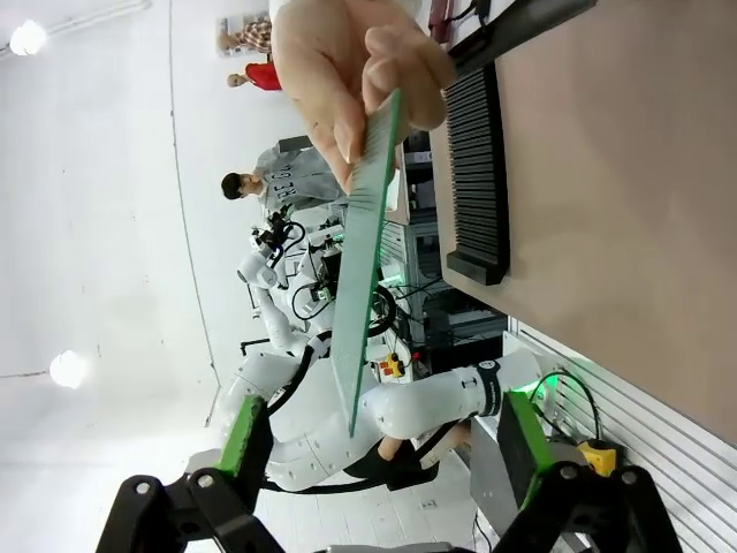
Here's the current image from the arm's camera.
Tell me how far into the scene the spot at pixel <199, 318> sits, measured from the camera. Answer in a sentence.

The range from the camera to the spot at pixel <199, 318> is 4.902 metres.

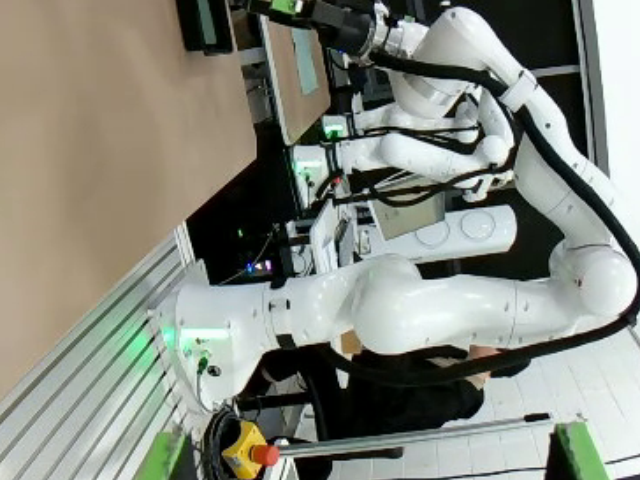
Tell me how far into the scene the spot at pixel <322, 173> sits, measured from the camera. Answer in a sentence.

The range from the camera to the spot at pixel <322, 173> is 2.137 metres.

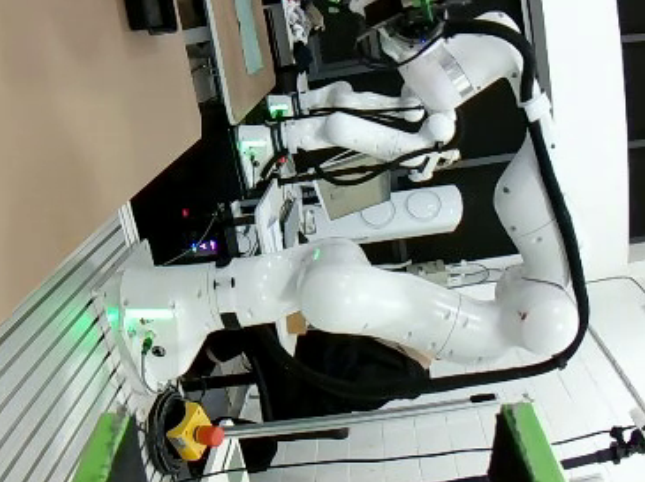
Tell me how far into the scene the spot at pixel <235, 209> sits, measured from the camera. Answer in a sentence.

The range from the camera to the spot at pixel <235, 209> is 2.059 metres.

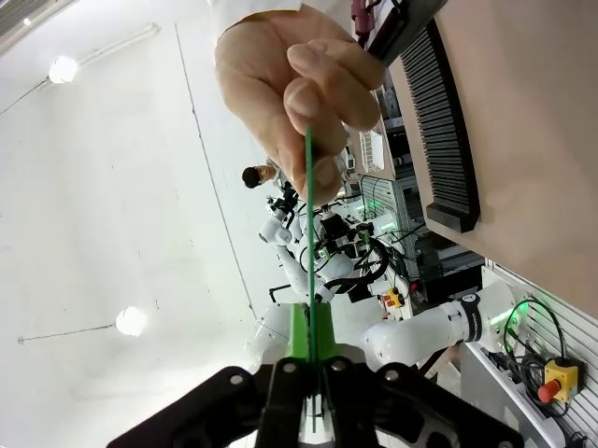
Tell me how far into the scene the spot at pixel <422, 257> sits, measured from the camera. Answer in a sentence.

The range from the camera to the spot at pixel <422, 257> is 2.031 metres.

